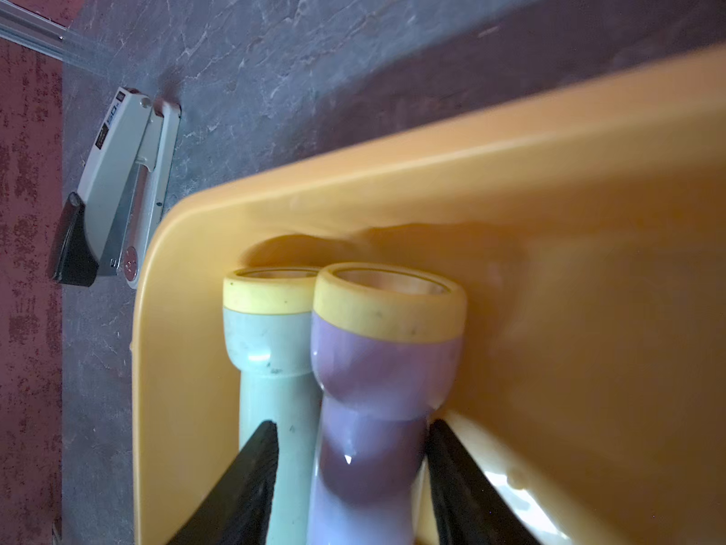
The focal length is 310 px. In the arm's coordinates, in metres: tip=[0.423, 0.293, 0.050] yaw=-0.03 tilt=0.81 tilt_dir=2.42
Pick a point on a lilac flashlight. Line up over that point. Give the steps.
Lilac flashlight: pixel (384, 358)
Where the gripper would land: (349, 441)
Gap right in the image ~ 0.022 m
Gap up in the image ~ 0.031 m
Image right, in the arm's axes = (cos(yaw), sin(yaw)) = (cos(-0.03), sin(-0.03)) = (1.000, -0.030)
Image up, in the arm's axes = (-sin(yaw), cos(yaw)) = (0.030, 1.000)
Move = gap right * image right + gap up * image up = 0.022 * (1.000, -0.030) + 0.031 * (0.030, 1.000) = (0.023, 0.030) m
Target = tip + move = (0.423, 0.293) + (0.023, 0.030) = (0.446, 0.323) m
Distance to move = sqrt(0.023**2 + 0.030**2) = 0.038 m
Lined up before moving (within 0.02 m)? 0.038 >= 0.02, so no
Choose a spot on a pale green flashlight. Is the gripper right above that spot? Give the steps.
Pale green flashlight: pixel (268, 349)
Where the gripper would land: (349, 441)
Gap right in the image ~ -0.022 m
Gap up in the image ~ 0.026 m
Image right, in the arm's axes = (cos(yaw), sin(yaw)) = (cos(-0.03), sin(-0.03)) = (1.000, -0.030)
Image up, in the arm's axes = (-sin(yaw), cos(yaw)) = (0.030, 1.000)
Move = gap right * image right + gap up * image up = -0.022 * (1.000, -0.030) + 0.026 * (0.030, 1.000) = (-0.021, 0.027) m
Target = tip + move = (0.423, 0.293) + (-0.021, 0.027) = (0.402, 0.320) m
Distance to move = sqrt((-0.021)**2 + 0.027**2) = 0.034 m
Lined up (within 0.02 m)? 0.034 >= 0.02, so no
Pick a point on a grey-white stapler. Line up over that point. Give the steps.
Grey-white stapler: pixel (125, 188)
Where the gripper would land: (349, 441)
Gap right in the image ~ -0.217 m
Gap up in the image ~ 0.107 m
Image right, in the arm's axes = (cos(yaw), sin(yaw)) = (cos(-0.03), sin(-0.03)) = (1.000, -0.030)
Image up, in the arm's axes = (-sin(yaw), cos(yaw)) = (0.030, 1.000)
Move = gap right * image right + gap up * image up = -0.217 * (1.000, -0.030) + 0.107 * (0.030, 1.000) = (-0.214, 0.114) m
Target = tip + move = (0.423, 0.293) + (-0.214, 0.114) = (0.209, 0.407) m
Distance to move = sqrt((-0.214)**2 + 0.114**2) = 0.242 m
Lined up before moving (within 0.02 m)? 0.242 >= 0.02, so no
